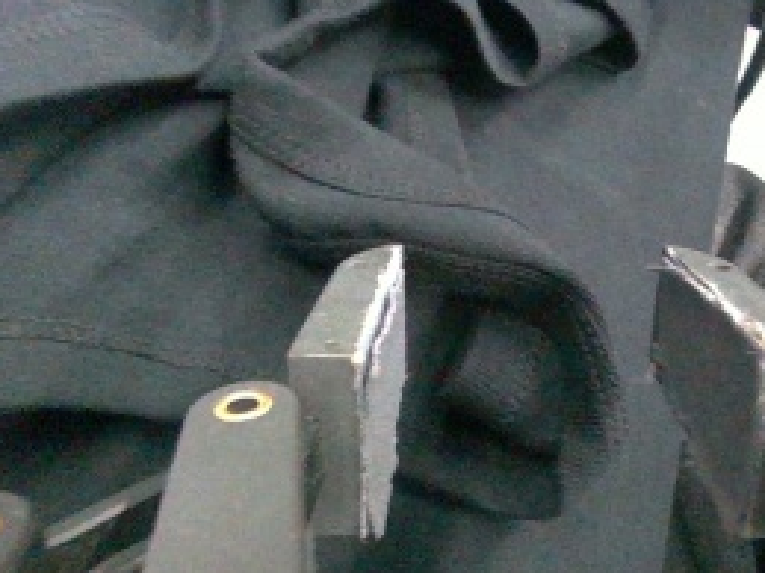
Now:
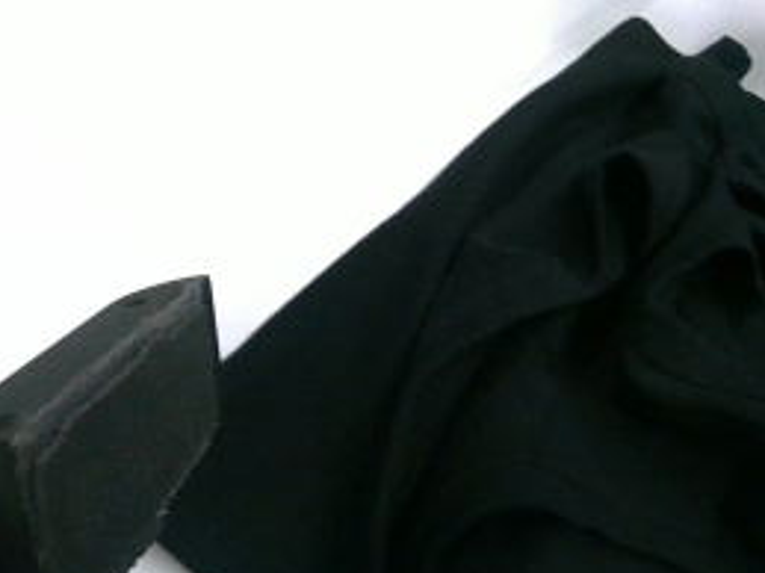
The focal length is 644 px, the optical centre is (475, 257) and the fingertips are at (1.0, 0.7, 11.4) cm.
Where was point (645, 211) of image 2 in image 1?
out of view
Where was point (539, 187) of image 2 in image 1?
out of view
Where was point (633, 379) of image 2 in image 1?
[250, 188]
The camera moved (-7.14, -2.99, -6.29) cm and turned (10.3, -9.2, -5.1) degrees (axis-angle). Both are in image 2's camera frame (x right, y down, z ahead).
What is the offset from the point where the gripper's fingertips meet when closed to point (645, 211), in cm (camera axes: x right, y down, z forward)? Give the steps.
Same point in image 1: out of view, so can't triangulate
Depth by eye ≈ 22.4 cm
Right of the camera = (x - centre x) * depth / focal length = (645 - 475) * 22.4 / 644 = 5.9 cm
Down from the camera = (y - centre y) * depth / focal length = (211 - 257) * 22.4 / 644 = -1.6 cm
From the fingertips = (right, down, depth) - fingertips = (5.9, -1.6, 22.4) - (1.0, 0.7, 11.4) = (4.9, -2.3, 11.0) cm
If I closed now, would that point be between the fingertips? no
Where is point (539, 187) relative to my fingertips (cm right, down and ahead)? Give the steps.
Same point in image 1: out of view, so can't triangulate
Depth by eye ≈ 23.1 cm
Right of the camera = (x - centre x) * depth / focal length = (539 - 475) * 23.1 / 644 = 2.3 cm
Down from the camera = (y - centre y) * depth / focal length = (187 - 257) * 23.1 / 644 = -2.5 cm
From the fingertips = (right, down, depth) - fingertips = (2.3, -2.5, 23.1) - (1.0, 0.7, 11.4) = (1.3, -3.2, 11.7) cm
If I closed now, would that point be between the fingertips? no
